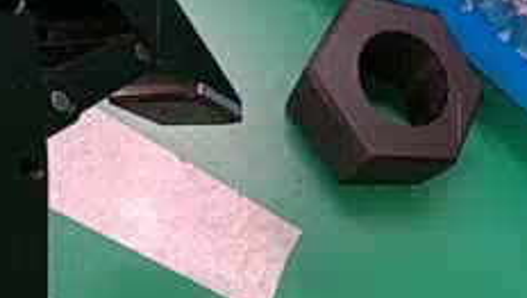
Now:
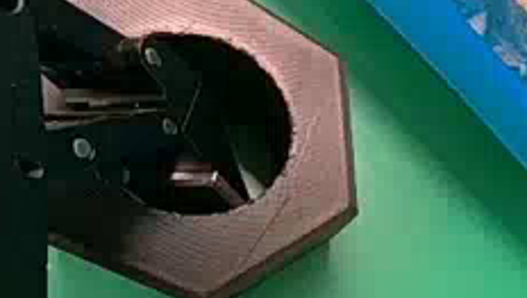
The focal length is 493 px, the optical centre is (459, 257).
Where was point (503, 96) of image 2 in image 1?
[523, 80]
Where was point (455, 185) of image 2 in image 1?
[500, 142]
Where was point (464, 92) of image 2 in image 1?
[499, 81]
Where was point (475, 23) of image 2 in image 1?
[503, 36]
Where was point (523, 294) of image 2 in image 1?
out of view
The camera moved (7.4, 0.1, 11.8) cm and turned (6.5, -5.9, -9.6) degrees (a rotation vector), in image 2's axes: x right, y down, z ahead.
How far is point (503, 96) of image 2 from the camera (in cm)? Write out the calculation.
Match in image 1: (523, 80)
Lens distortion: small
Without the rotation = (523, 80) rotated by (-6.5, 5.9, 9.6) degrees = (596, 155)
Shift in x = 596 - 503 = 93 px
Pixels from centre = 596 - 459 = 137 px
Depth = (focal length * move right - pixels from centre * move ahead) / shift = (493 * 7.4 - 137 * 11.8) / 93 = (3648.2 - 1616.6) / 93 = 2031.6 / 93 = 21.8 cm
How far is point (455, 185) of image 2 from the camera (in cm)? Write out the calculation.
Match in image 1: (500, 142)
Lens distortion: small
Without the rotation = (500, 142) rotated by (-6.5, 5.9, 9.6) degrees = (564, 211)
Shift in x = 564 - 455 = 109 px
Pixels from centre = 564 - 459 = 105 px
Depth = (focal length * move right - pixels from centre * move ahead) / shift = (493 * 7.4 - 105 * 11.8) / 109 = (3648.2 - 1239) / 109 = 2409.2 / 109 = 22.1 cm
